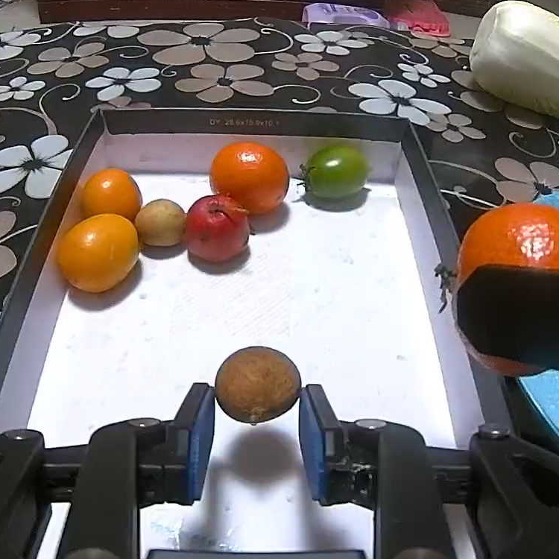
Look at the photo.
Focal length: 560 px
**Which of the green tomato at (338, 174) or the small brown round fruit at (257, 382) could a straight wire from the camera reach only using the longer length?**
the green tomato

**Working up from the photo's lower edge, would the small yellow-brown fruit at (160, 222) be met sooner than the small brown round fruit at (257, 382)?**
no

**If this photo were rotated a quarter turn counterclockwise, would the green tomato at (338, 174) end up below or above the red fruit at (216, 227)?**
above

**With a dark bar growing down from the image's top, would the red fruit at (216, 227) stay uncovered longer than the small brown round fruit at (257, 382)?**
no

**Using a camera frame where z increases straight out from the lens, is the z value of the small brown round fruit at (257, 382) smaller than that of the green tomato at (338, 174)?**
yes

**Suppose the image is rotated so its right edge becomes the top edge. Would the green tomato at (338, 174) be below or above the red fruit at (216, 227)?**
above

